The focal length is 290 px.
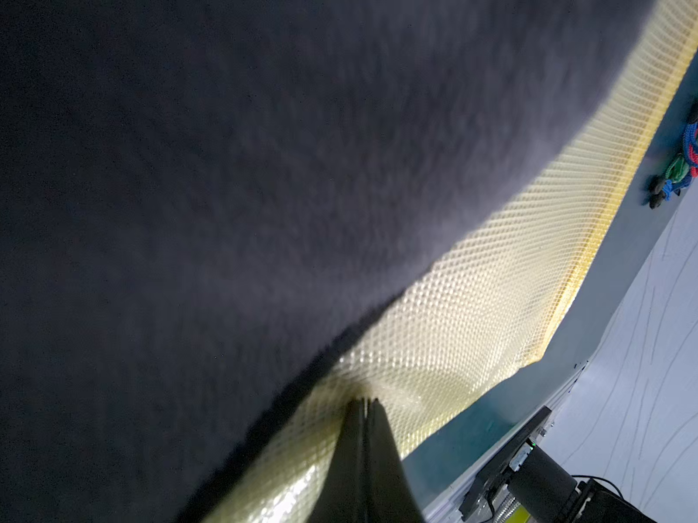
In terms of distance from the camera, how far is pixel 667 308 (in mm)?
447

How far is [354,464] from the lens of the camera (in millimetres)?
69

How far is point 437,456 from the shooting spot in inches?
7.53

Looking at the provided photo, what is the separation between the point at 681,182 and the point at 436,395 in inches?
11.83

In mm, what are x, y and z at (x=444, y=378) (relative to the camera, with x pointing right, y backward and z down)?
(44, -132, 50)

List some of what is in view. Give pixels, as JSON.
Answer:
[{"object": "cloth", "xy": [181, 204]}, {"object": "document bag", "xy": [475, 294]}]

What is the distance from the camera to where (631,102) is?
114 millimetres

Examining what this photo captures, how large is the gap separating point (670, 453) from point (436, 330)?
66.2 cm

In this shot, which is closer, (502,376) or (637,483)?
(502,376)

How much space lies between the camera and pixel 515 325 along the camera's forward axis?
0.155 meters

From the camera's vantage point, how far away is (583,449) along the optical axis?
1.798 feet

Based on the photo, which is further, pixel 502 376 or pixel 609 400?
pixel 609 400

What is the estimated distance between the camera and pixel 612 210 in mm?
159

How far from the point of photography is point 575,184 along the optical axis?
11.7cm

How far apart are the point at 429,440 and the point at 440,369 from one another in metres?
0.070

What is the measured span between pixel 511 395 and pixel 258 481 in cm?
24.9

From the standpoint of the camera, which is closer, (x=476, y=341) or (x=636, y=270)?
(x=476, y=341)

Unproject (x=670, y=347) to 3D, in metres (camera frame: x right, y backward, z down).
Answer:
(0.532, -0.446, 0.133)
